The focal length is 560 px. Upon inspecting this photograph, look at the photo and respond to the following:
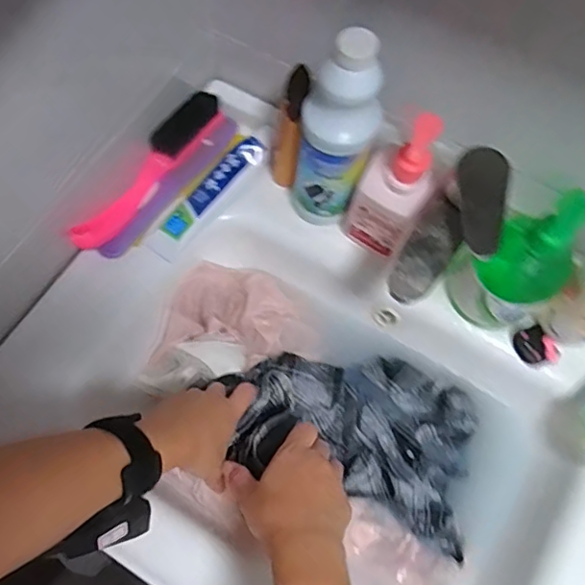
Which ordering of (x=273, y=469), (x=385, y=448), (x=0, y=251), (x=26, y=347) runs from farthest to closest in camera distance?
(x=385, y=448) > (x=26, y=347) > (x=0, y=251) > (x=273, y=469)

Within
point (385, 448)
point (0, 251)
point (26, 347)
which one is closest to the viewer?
point (0, 251)

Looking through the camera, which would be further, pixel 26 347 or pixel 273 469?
pixel 26 347

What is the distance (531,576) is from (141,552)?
337 mm

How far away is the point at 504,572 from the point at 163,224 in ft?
1.522

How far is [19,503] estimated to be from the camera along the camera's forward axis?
277 mm

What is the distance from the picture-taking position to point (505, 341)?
0.583 meters

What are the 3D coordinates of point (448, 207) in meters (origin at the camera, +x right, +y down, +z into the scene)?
(0.126, -0.068, 0.494)

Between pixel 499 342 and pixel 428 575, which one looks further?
pixel 499 342

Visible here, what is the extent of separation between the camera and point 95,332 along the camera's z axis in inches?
20.82

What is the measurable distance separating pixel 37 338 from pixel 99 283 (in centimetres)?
8.1

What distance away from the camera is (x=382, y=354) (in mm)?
624

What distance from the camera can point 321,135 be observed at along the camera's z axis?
50.6 centimetres

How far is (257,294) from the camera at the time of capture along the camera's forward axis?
0.616 meters

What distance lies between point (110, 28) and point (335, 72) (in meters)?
0.192

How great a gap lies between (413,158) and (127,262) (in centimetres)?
28.6

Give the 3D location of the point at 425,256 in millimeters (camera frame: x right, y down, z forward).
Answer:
(105, -27, 476)

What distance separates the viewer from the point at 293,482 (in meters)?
0.393

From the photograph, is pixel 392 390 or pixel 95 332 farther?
pixel 392 390

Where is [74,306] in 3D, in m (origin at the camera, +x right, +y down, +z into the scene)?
(-0.216, 0.014, 0.536)

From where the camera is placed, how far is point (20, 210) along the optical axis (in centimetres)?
45.7

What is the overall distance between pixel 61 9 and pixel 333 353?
0.402 meters

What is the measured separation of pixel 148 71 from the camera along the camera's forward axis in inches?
21.45
